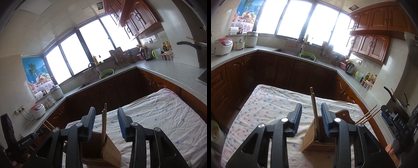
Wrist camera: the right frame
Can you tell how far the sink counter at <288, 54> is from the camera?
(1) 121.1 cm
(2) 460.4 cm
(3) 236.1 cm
1
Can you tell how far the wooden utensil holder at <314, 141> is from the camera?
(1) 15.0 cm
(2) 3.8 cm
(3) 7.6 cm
1
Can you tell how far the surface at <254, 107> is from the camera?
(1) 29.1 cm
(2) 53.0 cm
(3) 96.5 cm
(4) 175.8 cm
1
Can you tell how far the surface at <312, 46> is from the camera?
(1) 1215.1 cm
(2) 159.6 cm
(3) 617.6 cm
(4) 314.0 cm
2
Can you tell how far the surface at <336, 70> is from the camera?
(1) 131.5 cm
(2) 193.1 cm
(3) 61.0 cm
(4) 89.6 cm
1
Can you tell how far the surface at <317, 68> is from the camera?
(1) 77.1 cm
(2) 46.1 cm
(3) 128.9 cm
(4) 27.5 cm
3
